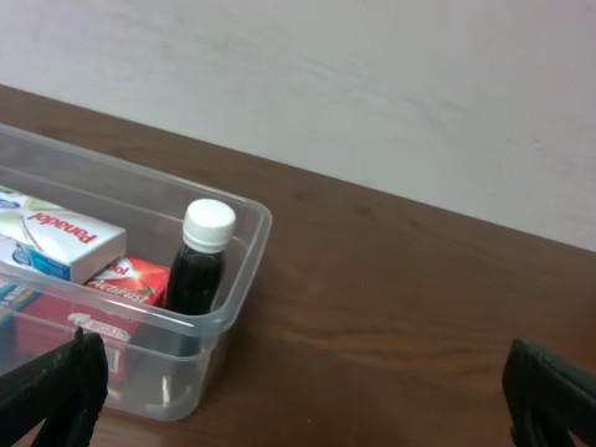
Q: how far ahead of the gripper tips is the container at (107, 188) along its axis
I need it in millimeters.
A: About 210 millimeters.
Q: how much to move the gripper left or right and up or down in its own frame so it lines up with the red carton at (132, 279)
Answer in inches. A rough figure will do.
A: Go 5 inches left and 3 inches down.
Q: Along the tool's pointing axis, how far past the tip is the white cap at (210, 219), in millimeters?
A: The white cap at (210, 219) is 142 millimeters ahead.
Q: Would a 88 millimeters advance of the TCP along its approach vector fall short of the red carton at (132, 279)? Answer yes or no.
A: Yes.
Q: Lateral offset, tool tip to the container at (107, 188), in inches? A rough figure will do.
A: 6 inches left.
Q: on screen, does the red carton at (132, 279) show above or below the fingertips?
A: The red carton at (132, 279) appears above the fingertips in the image.
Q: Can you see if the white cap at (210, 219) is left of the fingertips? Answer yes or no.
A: Yes.
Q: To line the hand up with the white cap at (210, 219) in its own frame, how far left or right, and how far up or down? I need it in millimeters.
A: The gripper should go 55 millimeters left and 25 millimeters down.
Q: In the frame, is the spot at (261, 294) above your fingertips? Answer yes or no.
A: Yes.
